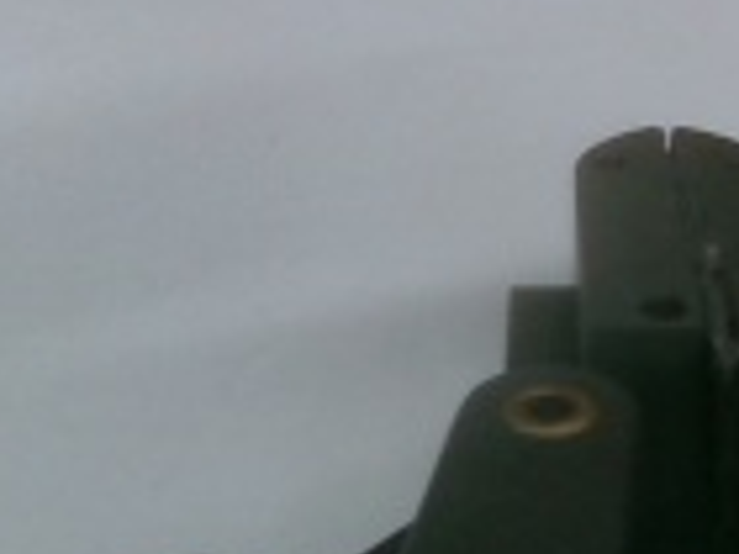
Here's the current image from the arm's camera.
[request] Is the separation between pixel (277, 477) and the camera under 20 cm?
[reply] yes
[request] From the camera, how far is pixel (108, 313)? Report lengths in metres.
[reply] It's roughly 0.150 m from the lens.
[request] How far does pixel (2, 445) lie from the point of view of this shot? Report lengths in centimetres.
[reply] Pixel (2, 445) sits about 14.1 cm away.
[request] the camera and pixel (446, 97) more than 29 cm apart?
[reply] no
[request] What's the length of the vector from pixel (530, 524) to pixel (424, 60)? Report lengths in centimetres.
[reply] Approximately 12.6 cm.
